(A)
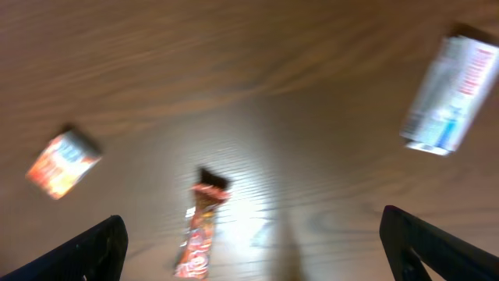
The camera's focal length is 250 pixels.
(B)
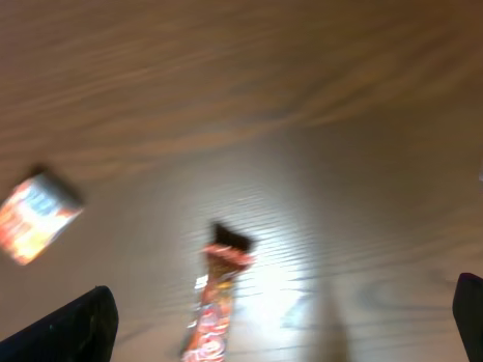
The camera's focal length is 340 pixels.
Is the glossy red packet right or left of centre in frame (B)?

Left

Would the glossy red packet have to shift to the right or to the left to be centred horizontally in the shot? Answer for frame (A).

Right

